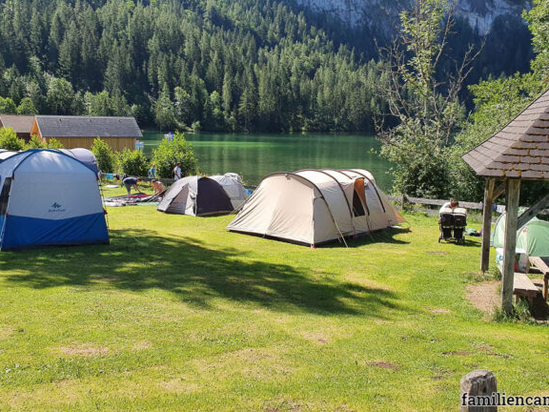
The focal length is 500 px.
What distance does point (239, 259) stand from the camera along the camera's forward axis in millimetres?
12406

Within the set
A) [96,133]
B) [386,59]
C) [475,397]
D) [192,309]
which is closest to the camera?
[475,397]

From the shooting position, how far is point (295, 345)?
671 centimetres

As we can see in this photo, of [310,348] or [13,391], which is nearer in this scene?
[13,391]

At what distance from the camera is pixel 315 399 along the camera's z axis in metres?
5.10

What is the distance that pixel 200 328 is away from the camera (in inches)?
285

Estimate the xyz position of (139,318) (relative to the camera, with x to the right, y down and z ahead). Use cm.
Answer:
(-204, 170, 762)

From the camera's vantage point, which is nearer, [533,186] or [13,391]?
[13,391]

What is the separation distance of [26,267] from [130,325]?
4.79m

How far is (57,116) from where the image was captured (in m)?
49.3

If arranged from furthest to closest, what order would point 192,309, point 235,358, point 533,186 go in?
1. point 533,186
2. point 192,309
3. point 235,358

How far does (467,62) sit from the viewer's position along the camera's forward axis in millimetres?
24520

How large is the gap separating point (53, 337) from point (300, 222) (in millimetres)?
8859

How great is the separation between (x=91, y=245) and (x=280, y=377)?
911 centimetres

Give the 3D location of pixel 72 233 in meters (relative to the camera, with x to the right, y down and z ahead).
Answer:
(-5.23, 0.71, 13.09)

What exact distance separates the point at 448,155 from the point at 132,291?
1678 cm

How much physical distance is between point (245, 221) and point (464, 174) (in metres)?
10.6

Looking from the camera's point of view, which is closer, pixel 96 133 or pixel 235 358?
pixel 235 358

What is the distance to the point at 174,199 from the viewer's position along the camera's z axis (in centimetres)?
1996

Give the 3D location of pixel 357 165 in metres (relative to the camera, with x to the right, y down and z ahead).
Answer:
(8.78, -4.26, 52.31)

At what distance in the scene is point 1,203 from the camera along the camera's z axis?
12812 millimetres

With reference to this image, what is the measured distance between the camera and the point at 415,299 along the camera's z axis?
9.49m

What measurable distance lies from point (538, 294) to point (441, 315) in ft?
6.95
